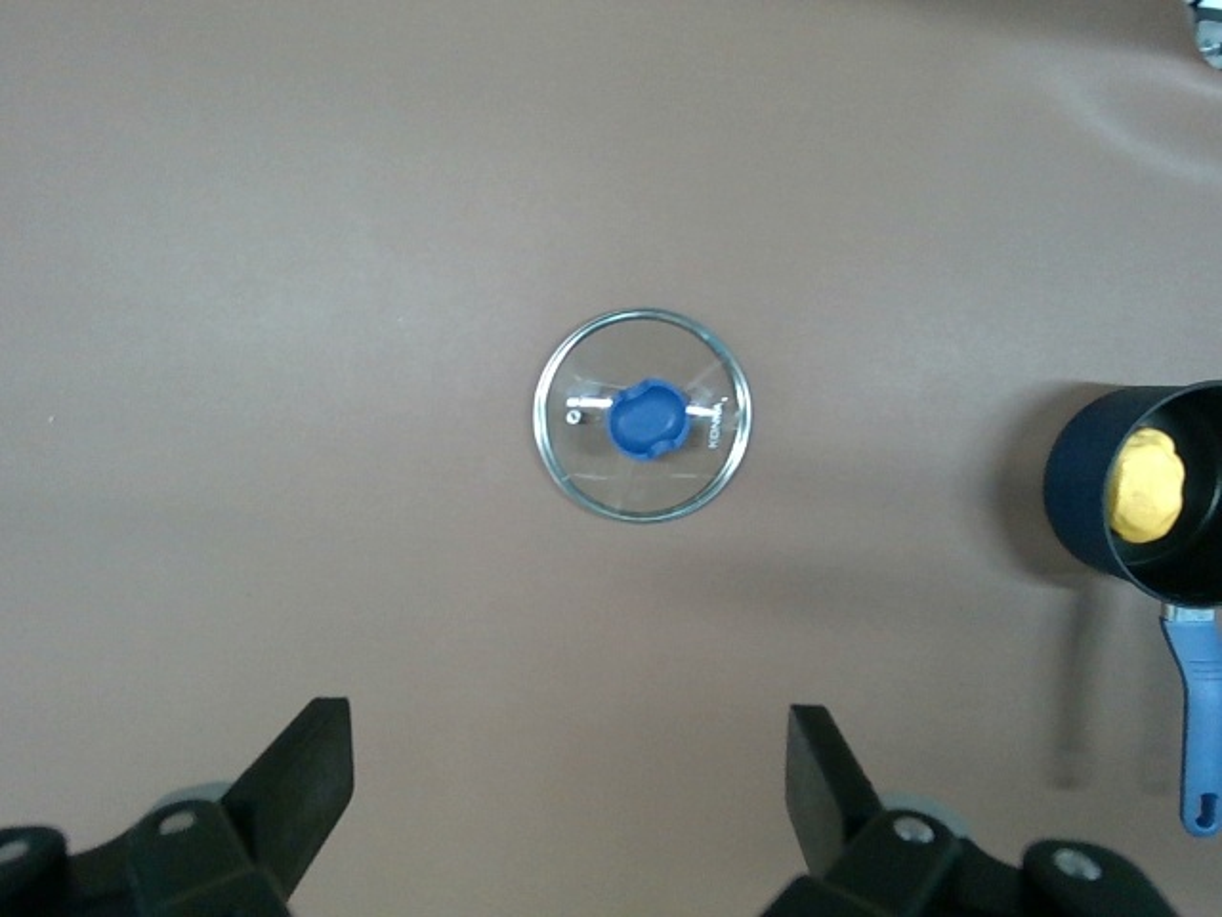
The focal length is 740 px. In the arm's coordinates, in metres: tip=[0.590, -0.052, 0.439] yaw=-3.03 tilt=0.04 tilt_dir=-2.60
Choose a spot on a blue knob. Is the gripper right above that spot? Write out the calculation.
Blue knob: pixel (646, 419)
Going straight down, the gripper lands at: (586, 504)
Gap right in the picture ≈ 0.046 m
Gap up in the picture ≈ 0.069 m
Picture right, in the arm's axes = (cos(yaw), sin(yaw)) = (cos(-3.03), sin(-3.03)) = (-0.994, -0.111)
Picture up, in the arm's axes = (-sin(yaw), cos(yaw)) = (0.111, -0.994)
Move = gap right × picture right + gap up × picture up = 0.046 × (-0.994, -0.111) + 0.069 × (0.111, -0.994) = (-0.038, -0.074) m
Target = tip + move = (0.590, -0.052) + (-0.038, -0.074) = (0.552, -0.126) m
Length of the move = √((-0.038)² + (-0.074)²) = 0.083 m
Lined up (within 0.02 m)? 0.083 ≥ 0.02, so no
